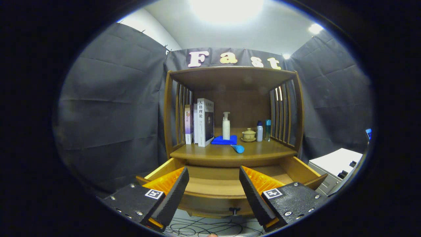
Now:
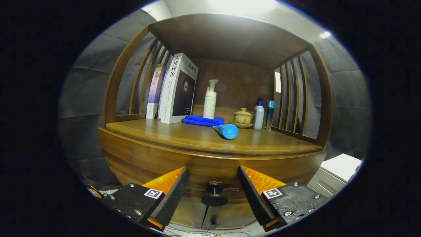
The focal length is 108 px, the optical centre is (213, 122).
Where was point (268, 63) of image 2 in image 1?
[265, 88]
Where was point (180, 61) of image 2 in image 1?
[203, 105]
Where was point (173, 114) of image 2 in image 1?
[205, 140]
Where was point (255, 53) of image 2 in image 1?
[252, 85]
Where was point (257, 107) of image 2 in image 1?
[258, 127]
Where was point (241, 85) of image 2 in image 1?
[246, 109]
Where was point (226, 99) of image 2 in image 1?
[236, 119]
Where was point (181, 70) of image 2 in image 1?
[205, 111]
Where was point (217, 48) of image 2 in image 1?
[224, 85]
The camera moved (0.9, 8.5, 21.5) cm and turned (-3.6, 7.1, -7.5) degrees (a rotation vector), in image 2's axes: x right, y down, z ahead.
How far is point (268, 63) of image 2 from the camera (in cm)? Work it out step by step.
Same point in image 1: (265, 88)
Lens distortion: too large to triangulate
Depth by eye ~ 39.3 cm
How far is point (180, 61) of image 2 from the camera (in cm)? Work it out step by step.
Same point in image 1: (203, 105)
Lens distortion: too large to triangulate
Depth by eye ~ 27.1 cm
